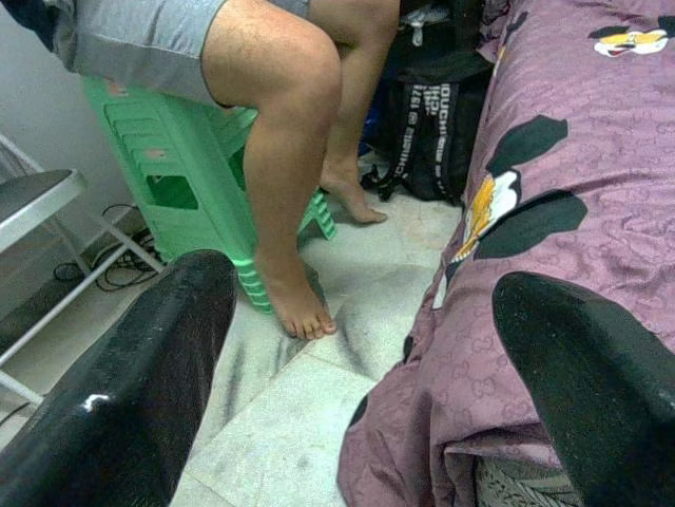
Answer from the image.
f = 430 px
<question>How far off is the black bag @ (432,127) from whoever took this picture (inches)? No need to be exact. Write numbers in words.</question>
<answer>Forty-one inches.</answer>
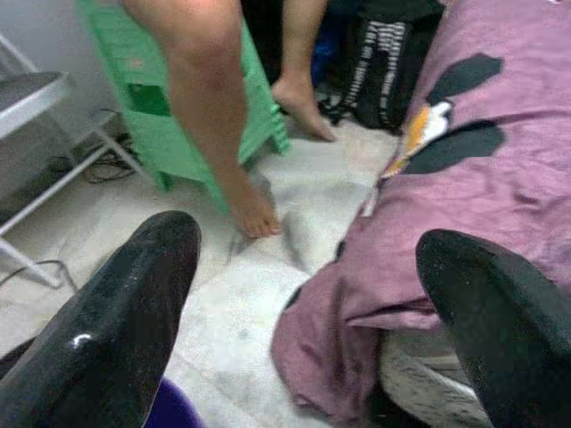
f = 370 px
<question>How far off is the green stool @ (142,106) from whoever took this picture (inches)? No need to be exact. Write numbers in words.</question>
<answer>Thirty-five inches.</answer>
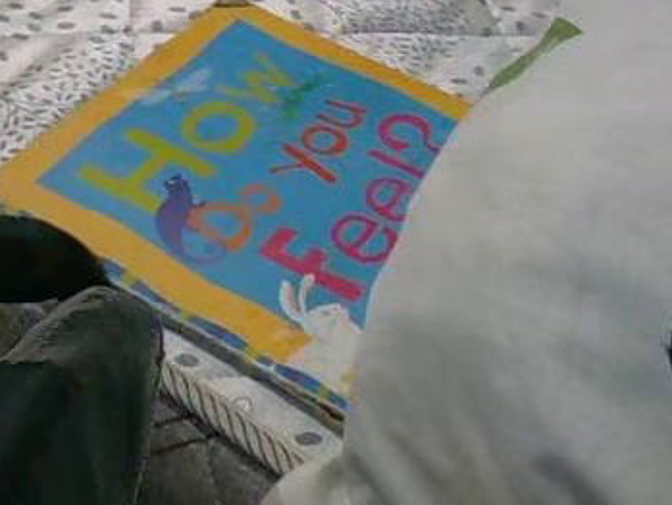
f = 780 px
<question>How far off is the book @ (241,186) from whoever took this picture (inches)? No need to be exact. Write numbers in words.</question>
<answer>Thirteen inches.</answer>
